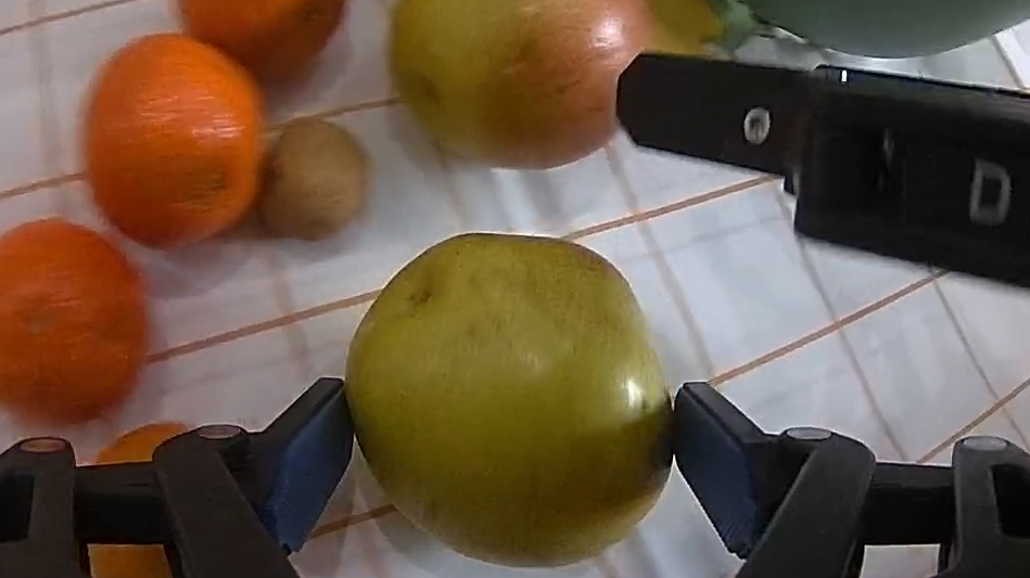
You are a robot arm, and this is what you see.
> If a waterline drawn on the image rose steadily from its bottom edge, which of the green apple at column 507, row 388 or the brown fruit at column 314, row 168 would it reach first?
The green apple.
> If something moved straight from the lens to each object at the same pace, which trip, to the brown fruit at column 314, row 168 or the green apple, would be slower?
The brown fruit.
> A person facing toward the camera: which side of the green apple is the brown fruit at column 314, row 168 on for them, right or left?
Right.
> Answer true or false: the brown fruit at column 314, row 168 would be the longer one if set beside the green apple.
False.
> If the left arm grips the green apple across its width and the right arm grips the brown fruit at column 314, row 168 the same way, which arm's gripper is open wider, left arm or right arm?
Left arm.
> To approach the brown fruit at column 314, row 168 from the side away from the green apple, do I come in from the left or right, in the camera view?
Left.
